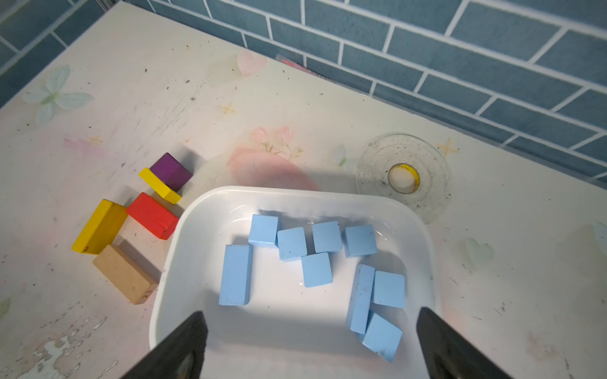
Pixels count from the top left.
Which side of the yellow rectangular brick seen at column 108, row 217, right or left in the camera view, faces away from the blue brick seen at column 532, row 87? left
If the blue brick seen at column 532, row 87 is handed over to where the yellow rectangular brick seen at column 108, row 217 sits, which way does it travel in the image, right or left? left
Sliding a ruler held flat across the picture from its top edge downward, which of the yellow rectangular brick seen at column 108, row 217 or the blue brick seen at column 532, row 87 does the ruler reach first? the blue brick
